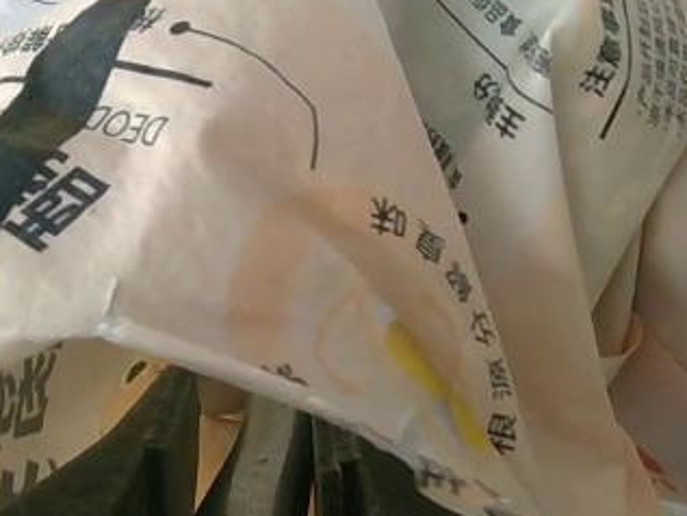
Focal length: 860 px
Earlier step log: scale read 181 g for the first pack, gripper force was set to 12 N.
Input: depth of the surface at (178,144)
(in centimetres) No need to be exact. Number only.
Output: 9
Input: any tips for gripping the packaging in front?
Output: Pinch a fold of the thin film and lift slowly so it doesn't tear or slip.
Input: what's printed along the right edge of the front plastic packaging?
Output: a line of Chinese characters
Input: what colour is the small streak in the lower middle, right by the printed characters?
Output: The streak is yellow.
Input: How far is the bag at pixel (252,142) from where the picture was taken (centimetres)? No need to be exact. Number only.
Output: 10
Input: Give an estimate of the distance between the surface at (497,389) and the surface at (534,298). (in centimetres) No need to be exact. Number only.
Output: 3
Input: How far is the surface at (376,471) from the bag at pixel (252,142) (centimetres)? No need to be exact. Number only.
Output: 4
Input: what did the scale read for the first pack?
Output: 181 g
